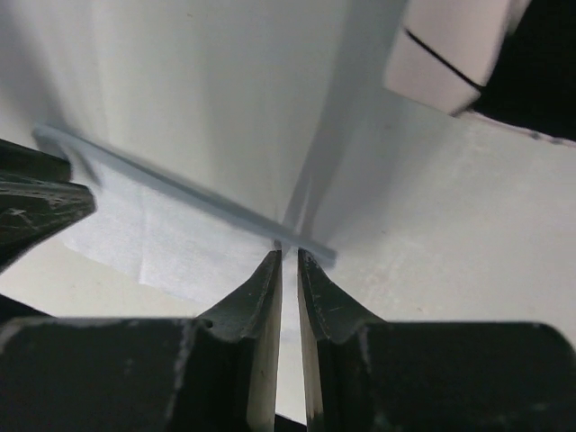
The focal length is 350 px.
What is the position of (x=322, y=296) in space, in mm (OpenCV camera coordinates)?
(8, 21, 94)

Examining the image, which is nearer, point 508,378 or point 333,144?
point 508,378

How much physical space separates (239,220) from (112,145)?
0.204ft

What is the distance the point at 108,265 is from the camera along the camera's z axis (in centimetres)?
19.3

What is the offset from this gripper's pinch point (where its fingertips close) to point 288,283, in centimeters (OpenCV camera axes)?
(-0.1, 1.3, 1.4)

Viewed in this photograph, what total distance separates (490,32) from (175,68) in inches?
3.83

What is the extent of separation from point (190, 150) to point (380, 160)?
0.239ft

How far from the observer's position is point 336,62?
108mm

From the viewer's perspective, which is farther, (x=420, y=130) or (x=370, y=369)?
(x=420, y=130)

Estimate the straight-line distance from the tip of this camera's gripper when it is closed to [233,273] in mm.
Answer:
35

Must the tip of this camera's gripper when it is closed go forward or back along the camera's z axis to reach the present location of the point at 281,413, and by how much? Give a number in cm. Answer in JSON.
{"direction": "forward", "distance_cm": 8.2}

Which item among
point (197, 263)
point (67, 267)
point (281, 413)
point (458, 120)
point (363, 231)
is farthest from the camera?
point (281, 413)

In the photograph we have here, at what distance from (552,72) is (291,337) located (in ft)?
0.513

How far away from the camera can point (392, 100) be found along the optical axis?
0.109 meters

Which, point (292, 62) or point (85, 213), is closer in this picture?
point (292, 62)

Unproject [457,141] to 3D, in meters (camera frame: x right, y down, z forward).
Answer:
(0.052, -0.024, 0.111)

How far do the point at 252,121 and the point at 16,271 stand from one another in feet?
0.658

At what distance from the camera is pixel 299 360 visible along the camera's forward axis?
19.5 centimetres

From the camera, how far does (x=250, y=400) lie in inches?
2.44

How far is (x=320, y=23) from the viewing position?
103 mm

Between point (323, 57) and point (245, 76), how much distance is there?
0.027 meters

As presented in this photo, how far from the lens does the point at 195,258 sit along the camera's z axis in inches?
6.73

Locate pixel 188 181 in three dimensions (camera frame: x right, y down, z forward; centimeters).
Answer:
(-4.3, -1.6, 14.7)

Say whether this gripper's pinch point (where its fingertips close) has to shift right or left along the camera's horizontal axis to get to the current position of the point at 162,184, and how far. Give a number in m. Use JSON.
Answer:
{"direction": "left", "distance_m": 0.055}

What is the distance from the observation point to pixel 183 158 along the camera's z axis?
0.142 meters

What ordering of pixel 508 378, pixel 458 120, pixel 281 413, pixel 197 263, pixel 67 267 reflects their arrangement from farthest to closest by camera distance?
pixel 281 413
pixel 67 267
pixel 197 263
pixel 458 120
pixel 508 378

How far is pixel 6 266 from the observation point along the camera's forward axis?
133mm
